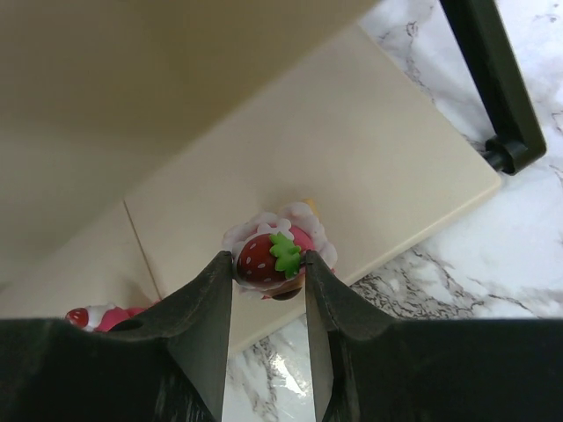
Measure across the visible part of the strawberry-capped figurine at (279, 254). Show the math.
Physical span ~ 4.0 cm
Opposite edges: (260, 214), (298, 291)
Span in the image = sqrt((298 - 260)**2 + (291 - 214)**2) = 86 px
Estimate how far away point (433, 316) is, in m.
0.21
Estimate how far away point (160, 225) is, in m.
0.26
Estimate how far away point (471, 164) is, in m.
0.20
